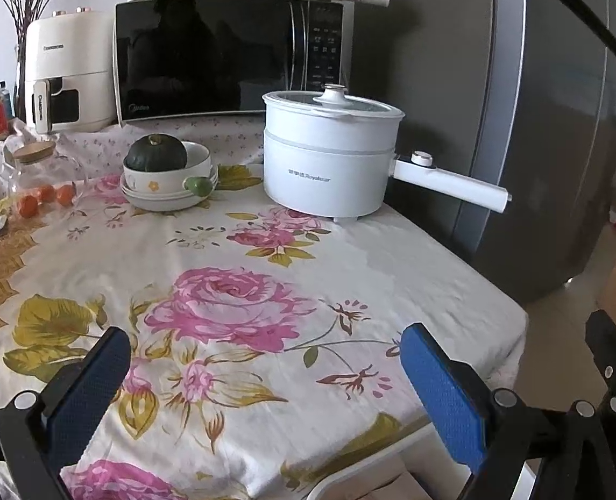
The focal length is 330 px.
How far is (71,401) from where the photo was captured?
62 millimetres

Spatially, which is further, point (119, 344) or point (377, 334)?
point (377, 334)

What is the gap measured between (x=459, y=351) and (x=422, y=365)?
10.09 inches

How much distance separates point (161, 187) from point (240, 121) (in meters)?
0.28

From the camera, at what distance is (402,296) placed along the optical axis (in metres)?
0.39

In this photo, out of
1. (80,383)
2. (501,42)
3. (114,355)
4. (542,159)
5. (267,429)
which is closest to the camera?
(80,383)

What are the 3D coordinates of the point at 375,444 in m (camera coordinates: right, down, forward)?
(0.066, 0.174, 0.257)

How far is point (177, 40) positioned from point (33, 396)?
0.62 metres

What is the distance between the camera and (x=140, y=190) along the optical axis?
1.506 ft

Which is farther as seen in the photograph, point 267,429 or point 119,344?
point 267,429

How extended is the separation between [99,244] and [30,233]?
0.15 metres

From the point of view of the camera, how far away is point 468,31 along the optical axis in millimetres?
459

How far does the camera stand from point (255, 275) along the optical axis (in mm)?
392

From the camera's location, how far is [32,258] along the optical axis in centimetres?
35.0

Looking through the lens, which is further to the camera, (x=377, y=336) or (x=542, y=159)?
(x=542, y=159)

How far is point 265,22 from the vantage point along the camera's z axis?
20.18 inches

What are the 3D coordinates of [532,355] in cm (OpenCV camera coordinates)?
(59.4, 27.3, 68.6)

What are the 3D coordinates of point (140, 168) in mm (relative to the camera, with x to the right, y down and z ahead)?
(-256, -126, 455)

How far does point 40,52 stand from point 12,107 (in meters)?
0.23

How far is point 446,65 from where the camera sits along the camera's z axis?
0.54 metres

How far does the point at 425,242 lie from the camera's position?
502mm

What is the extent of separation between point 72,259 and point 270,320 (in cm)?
28.7

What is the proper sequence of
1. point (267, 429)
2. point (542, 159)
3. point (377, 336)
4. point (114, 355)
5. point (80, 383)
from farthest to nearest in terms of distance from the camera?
point (542, 159) > point (377, 336) > point (267, 429) > point (114, 355) > point (80, 383)
